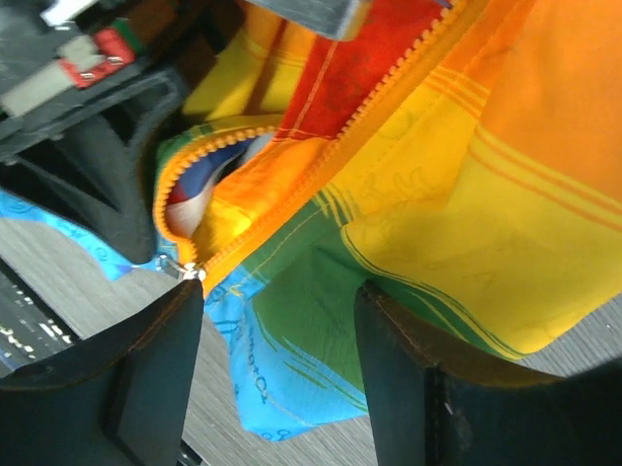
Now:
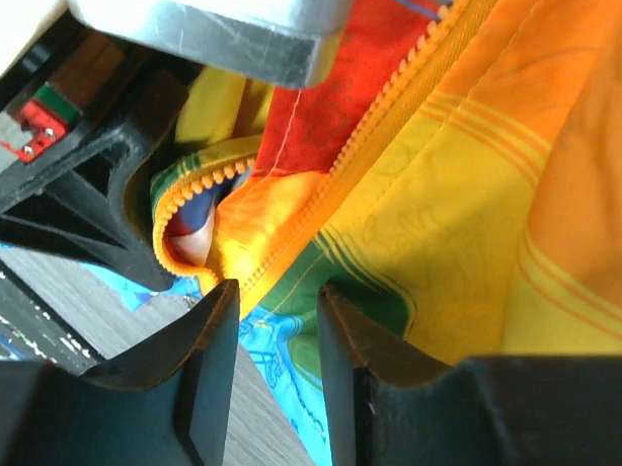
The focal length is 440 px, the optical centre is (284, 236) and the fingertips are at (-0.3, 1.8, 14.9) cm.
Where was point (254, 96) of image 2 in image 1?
[266, 79]
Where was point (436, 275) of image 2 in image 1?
[419, 226]
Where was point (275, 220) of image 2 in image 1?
[278, 186]
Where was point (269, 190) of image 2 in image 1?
[278, 159]
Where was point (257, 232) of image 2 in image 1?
[259, 199]
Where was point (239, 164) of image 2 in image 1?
[250, 131]
